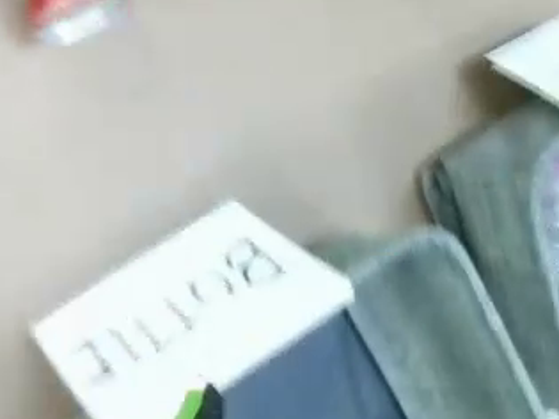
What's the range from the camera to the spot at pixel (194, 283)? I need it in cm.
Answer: Looks like 31.2 centimeters.
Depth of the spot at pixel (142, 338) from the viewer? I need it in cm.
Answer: The camera is 28.8 centimeters from the spot at pixel (142, 338).
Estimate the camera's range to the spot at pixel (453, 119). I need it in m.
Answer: About 0.470 meters from the camera.
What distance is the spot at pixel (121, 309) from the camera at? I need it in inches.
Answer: The depth is 11.9 inches.
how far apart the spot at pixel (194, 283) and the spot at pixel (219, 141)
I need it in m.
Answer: 0.098 meters
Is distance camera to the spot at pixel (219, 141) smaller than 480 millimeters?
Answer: yes
